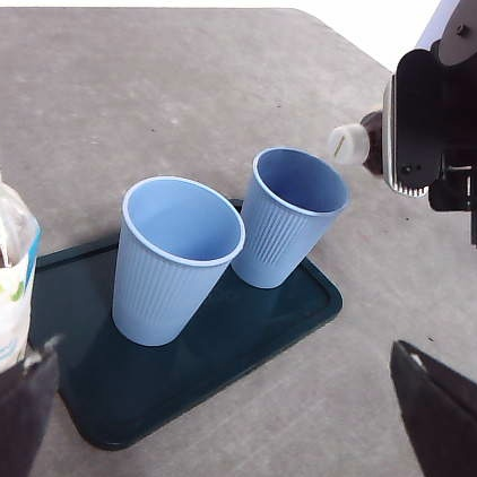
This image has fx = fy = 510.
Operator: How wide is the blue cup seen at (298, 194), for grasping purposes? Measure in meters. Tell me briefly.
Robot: The real width of the blue cup seen at (298, 194) is roughly 0.070 m.
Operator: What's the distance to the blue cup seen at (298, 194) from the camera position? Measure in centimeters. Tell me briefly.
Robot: The distance between the lens and the blue cup seen at (298, 194) is 46.0 cm.
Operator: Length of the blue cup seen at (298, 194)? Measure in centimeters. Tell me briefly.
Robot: A ruler laid along the blue cup seen at (298, 194) would read about 12.3 cm.
